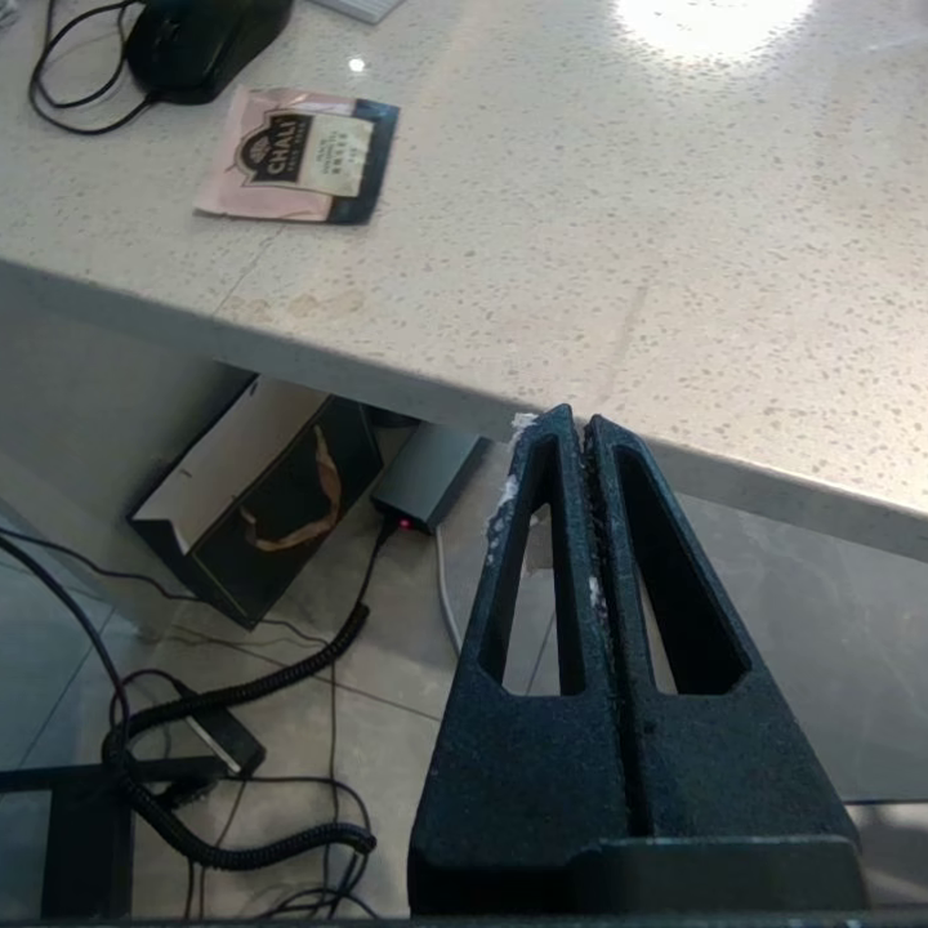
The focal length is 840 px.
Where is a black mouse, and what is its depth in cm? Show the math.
Location: (195, 43)
Endpoints: (124, 52), (259, 52)
Size in the image = 259 - 124 = 135 px
True size ≈ 7.2 cm
Distance from the camera = focal length × true size / size in the image = 840 × 7.2 / 135 = 44.8 cm
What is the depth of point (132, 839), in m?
1.017
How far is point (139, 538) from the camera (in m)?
1.049
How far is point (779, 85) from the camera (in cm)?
46.4
